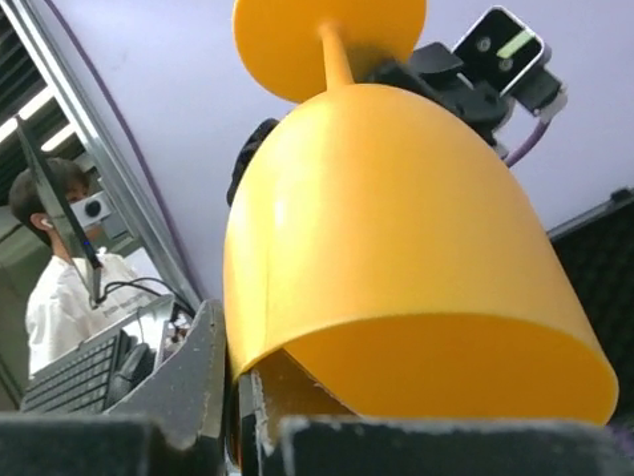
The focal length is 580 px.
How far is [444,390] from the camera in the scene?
0.479 feet

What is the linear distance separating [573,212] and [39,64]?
0.71m

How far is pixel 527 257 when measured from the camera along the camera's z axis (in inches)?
4.41

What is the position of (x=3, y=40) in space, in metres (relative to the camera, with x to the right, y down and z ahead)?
(-1.686, -1.067, 2.901)

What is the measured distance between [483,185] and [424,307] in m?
0.04

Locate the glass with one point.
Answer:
(399, 232)

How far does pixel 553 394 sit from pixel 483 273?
47mm

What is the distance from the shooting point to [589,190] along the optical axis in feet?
2.22

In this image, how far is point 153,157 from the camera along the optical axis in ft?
2.58

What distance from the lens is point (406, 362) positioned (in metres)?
0.15

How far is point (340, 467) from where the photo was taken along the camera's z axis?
0.03 metres

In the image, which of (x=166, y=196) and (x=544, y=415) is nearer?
(x=544, y=415)

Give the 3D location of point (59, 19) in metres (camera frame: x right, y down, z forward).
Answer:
(-0.367, -0.312, 0.778)

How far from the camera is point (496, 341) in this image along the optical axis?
0.445ft

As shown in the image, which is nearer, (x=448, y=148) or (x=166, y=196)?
(x=448, y=148)

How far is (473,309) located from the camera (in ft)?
0.32

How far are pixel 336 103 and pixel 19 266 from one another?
5.45 metres

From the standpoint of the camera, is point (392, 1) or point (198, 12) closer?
point (392, 1)
